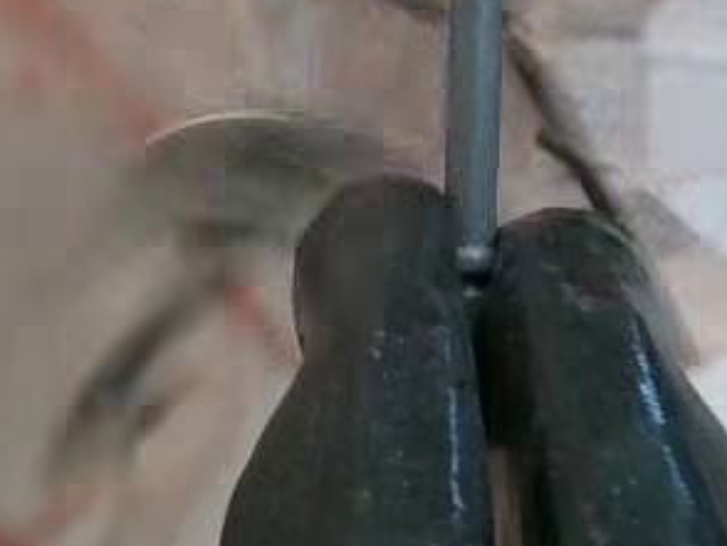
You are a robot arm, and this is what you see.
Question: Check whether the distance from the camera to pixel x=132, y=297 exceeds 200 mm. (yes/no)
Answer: Yes.

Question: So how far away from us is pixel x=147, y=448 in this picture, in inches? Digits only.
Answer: 15.0

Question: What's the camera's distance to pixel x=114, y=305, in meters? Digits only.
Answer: 0.355

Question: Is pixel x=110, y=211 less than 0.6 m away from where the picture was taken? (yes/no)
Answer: Yes.

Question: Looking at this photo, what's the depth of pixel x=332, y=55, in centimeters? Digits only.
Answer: 49.2

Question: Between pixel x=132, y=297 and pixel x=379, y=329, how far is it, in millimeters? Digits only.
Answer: 302

